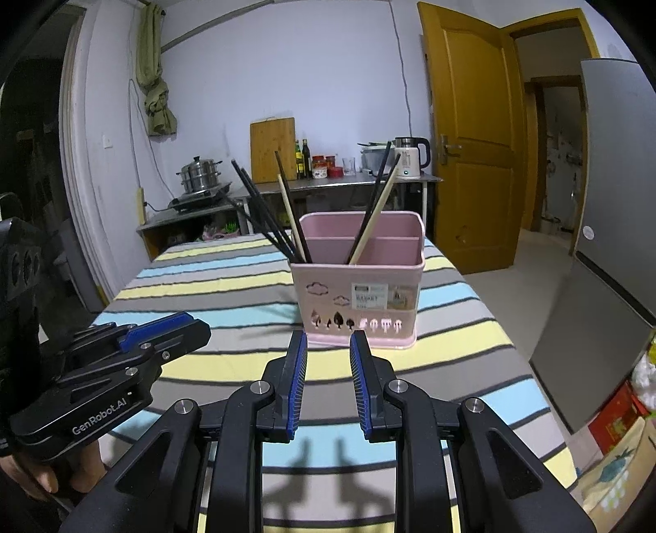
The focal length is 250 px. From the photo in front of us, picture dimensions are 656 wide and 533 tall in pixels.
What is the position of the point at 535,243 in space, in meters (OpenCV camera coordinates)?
(2.351, -0.349, 2.089)

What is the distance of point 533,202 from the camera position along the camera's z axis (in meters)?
2.169

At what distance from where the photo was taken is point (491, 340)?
26.3 cm

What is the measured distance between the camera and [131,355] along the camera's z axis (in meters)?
0.099

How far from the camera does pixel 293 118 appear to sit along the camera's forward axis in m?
1.422

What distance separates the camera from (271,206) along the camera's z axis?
1.600m

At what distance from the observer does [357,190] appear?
5.407ft

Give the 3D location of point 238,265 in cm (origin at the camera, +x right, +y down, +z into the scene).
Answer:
(-19.3, -1.9, 53.5)

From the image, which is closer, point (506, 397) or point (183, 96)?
point (506, 397)

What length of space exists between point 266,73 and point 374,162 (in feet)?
3.287

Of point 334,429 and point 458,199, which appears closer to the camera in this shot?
point 334,429

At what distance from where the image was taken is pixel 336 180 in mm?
1372

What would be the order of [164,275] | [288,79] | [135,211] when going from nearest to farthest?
[164,275], [135,211], [288,79]

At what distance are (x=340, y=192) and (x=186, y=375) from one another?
1.575m

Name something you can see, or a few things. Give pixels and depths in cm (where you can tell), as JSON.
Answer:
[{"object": "pot", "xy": [199, 176], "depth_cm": 130.1}, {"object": "steel counter", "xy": [349, 181], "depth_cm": 133.7}, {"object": "dark chopsticks", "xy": [263, 213]}, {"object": "kettle", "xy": [410, 158], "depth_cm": 119.9}]

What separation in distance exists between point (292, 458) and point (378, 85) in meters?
1.927

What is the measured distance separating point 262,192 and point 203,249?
71.8 centimetres

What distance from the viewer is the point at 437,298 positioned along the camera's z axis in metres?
0.358
